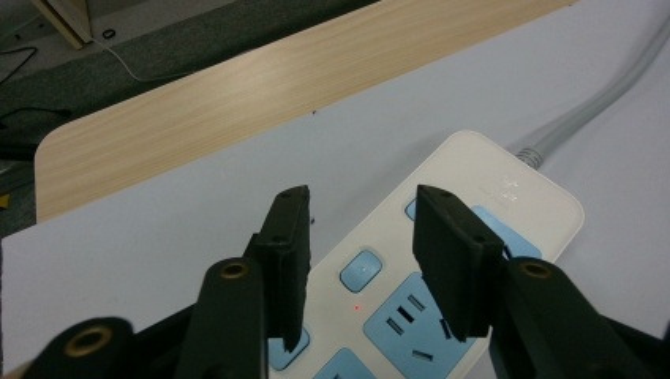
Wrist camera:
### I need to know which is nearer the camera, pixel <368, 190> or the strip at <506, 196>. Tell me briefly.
Should be the strip at <506, 196>.

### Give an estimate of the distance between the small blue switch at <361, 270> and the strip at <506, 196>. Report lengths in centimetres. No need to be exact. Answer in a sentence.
The distance is about 7 centimeters.

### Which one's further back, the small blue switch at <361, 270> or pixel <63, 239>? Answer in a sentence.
I'd go with pixel <63, 239>.

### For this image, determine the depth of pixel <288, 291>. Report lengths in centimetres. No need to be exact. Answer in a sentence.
I'd estimate 7 centimeters.

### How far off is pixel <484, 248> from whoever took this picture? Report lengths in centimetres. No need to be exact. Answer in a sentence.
That's 7 centimeters.

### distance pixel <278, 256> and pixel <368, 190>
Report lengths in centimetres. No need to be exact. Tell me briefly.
Best guess: 13 centimeters.

